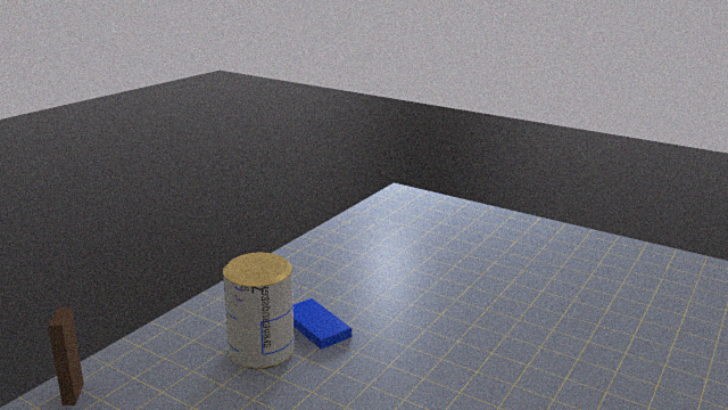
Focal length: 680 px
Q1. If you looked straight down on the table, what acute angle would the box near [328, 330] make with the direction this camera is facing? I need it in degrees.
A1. 38

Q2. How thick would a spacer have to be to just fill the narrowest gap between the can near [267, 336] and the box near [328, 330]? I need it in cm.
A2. 2.0

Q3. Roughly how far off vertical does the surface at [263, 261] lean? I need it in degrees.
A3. 90

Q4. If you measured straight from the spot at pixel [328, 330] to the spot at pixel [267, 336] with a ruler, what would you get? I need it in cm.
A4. 9.0

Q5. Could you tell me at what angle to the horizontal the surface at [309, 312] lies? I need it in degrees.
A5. 0

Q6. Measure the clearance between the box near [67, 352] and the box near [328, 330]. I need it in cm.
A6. 23.8

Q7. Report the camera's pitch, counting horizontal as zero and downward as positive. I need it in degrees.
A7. 22

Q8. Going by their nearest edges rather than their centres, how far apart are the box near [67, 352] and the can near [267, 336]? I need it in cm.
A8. 15.2

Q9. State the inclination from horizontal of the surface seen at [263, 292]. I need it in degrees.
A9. 90

